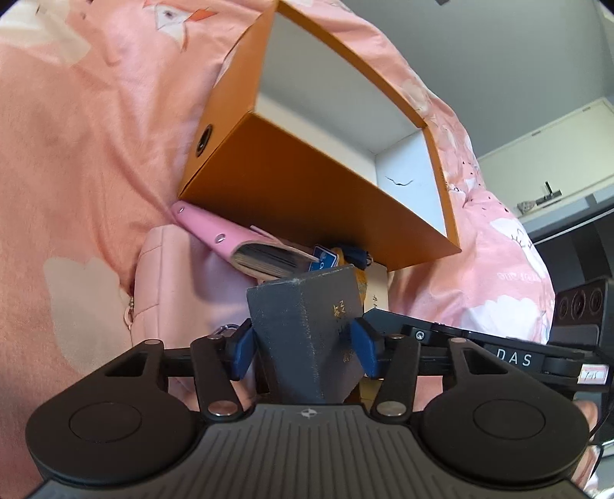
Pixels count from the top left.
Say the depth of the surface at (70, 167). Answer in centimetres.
Approximately 11 centimetres.
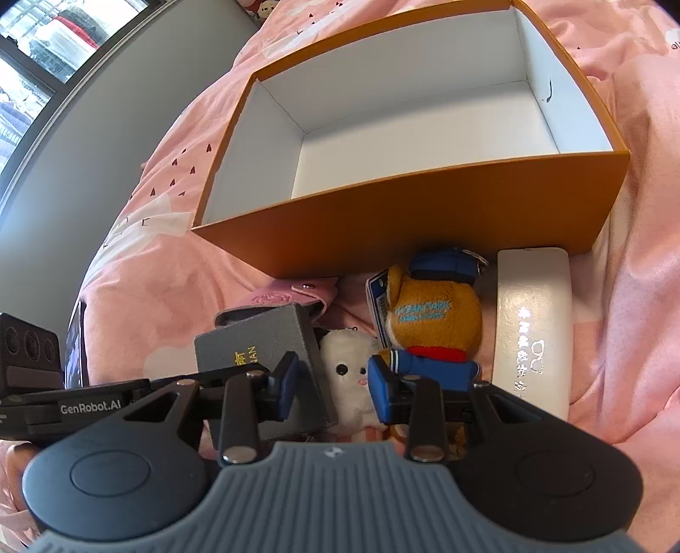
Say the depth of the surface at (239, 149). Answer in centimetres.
Approximately 28 centimetres.
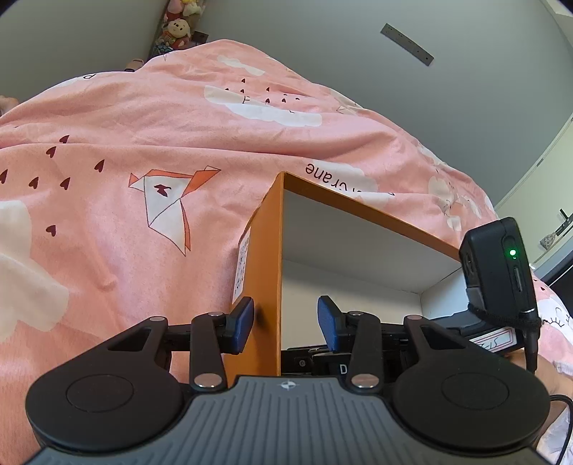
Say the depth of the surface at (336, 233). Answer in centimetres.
Approximately 25 centimetres.
